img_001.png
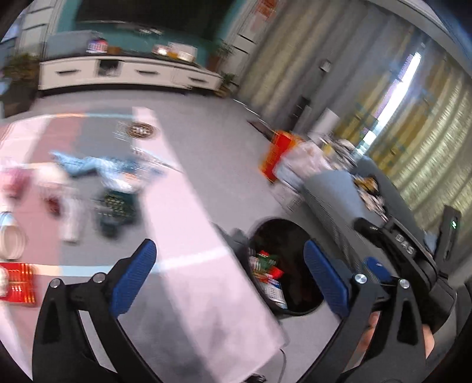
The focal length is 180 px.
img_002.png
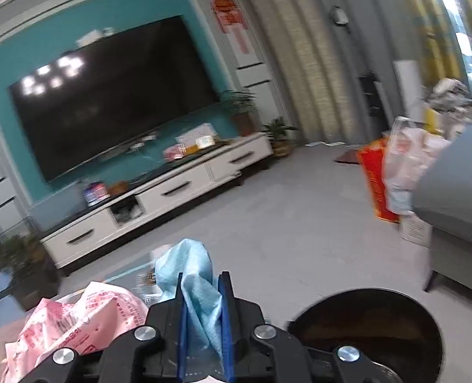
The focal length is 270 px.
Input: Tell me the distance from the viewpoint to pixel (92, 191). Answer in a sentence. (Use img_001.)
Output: It's 9.5 inches away.
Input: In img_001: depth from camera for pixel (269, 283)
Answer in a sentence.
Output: It's roughly 14.0 inches from the lens.
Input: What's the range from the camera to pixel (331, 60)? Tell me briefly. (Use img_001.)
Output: Looks like 55.1 inches.
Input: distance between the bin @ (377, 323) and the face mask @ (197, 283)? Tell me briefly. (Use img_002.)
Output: Just about 14.1 inches.
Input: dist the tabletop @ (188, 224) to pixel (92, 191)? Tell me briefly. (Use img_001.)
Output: roughly 7.1 inches
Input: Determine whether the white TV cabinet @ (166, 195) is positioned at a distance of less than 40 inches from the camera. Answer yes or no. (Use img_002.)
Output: no
